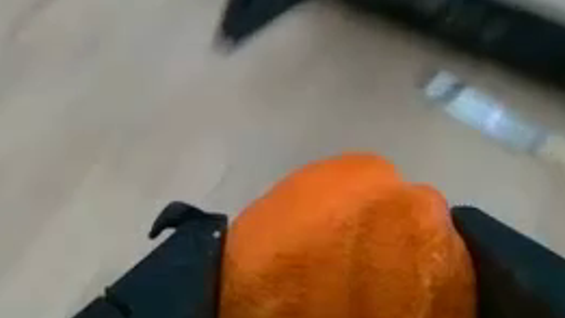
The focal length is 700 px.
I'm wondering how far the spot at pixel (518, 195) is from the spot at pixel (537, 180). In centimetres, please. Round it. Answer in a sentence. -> The spot at pixel (518, 195) lies at a distance from the spot at pixel (537, 180) of about 2 cm.
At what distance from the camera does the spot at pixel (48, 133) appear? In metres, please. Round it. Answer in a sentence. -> The spot at pixel (48, 133) has a depth from the camera of 0.50 m.
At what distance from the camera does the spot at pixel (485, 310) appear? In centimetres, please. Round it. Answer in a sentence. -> The z-distance from the camera to the spot at pixel (485, 310) is 9 cm.
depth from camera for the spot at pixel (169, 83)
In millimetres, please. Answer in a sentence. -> From the lens, the spot at pixel (169, 83) is about 530 mm away.
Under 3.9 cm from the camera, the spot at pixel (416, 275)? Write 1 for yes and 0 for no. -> 0
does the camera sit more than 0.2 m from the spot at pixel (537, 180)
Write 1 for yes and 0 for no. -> 1
